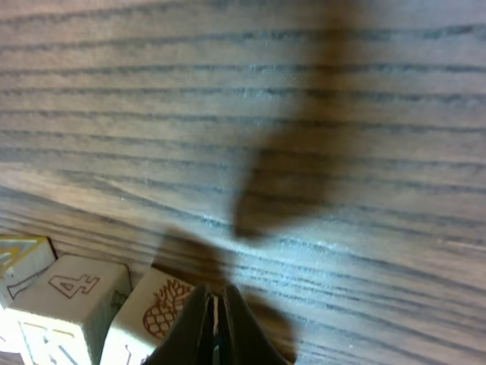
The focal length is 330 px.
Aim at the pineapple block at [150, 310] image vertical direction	down
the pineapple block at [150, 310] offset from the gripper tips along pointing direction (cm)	0.8
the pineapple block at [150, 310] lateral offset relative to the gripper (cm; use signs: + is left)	2.0
